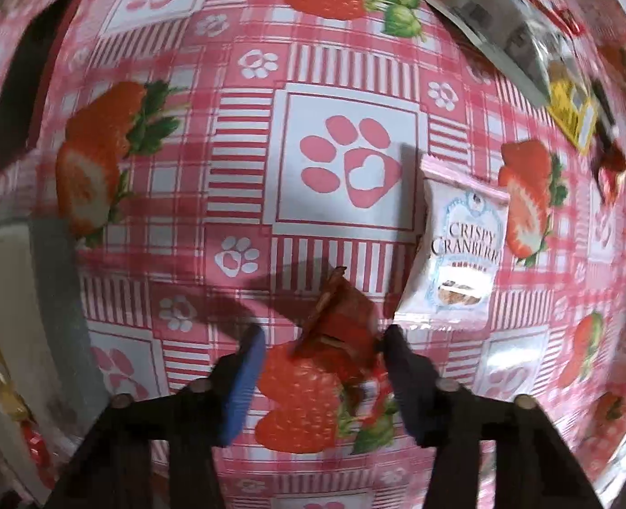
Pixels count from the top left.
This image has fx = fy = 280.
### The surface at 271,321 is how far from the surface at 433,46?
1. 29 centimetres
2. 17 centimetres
2

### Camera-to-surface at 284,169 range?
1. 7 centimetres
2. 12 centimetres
2

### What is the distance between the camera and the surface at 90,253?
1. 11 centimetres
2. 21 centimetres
1

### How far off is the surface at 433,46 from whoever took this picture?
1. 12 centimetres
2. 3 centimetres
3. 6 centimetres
1

